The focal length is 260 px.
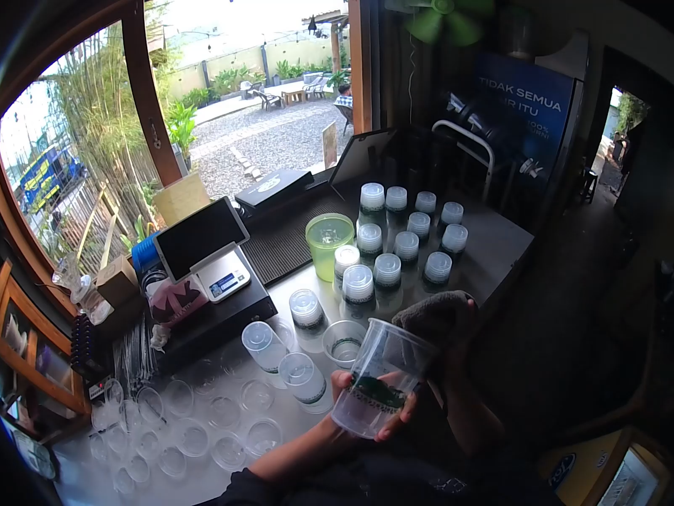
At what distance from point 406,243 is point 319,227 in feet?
0.790

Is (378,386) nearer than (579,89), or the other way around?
(378,386)

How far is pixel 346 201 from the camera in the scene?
3.157 feet

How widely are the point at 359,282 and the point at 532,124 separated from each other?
1.054 metres

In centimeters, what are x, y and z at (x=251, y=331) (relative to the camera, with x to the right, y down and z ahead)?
(-15.1, 13.6, 41.9)

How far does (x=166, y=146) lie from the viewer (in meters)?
0.625

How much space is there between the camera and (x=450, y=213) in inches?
25.57

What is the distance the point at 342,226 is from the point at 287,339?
1.113 feet

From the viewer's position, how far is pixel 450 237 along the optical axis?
58.2cm

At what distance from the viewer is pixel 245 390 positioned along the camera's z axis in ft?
1.647

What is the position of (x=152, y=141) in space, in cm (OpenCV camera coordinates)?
(-56.7, -32.5, 57.9)

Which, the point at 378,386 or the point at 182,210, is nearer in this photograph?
the point at 378,386

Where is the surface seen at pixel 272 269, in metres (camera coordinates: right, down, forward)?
(-0.190, 0.049, 0.748)

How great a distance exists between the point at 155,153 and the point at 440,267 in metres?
0.879

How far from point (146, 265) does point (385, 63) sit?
1025 millimetres

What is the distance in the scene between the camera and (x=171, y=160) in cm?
65.7

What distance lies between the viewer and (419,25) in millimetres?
531

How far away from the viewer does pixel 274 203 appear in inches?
42.71

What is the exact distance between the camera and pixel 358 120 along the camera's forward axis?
3.114ft

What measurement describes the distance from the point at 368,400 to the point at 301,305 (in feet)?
0.946
